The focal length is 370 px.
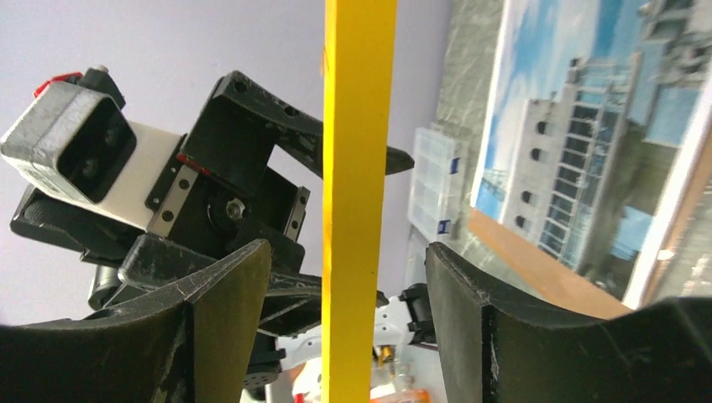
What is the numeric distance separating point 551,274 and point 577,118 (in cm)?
19.6

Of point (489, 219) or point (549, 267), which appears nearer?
point (549, 267)

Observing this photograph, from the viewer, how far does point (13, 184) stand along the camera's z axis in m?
0.613

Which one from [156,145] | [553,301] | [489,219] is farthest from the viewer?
[489,219]

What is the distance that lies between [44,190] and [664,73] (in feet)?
1.520

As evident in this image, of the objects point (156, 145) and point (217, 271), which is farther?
point (156, 145)

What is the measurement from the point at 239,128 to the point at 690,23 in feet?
1.225

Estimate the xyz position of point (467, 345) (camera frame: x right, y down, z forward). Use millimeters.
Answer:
(25, 35, 88)

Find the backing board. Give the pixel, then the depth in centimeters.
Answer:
(537,260), 48.9 centimeters

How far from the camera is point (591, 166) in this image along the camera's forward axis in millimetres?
400

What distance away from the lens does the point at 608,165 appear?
38.1 centimetres

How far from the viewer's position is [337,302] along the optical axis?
6.08 inches

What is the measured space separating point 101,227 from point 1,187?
1.902 feet

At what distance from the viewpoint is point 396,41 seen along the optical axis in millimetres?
675

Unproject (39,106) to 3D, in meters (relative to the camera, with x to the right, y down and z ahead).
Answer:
(-0.138, -0.040, 0.154)

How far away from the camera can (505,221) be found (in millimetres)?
547

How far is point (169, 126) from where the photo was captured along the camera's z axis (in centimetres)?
63.1

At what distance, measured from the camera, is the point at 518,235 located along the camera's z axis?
52.2 centimetres

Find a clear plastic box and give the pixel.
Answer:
[437, 193]
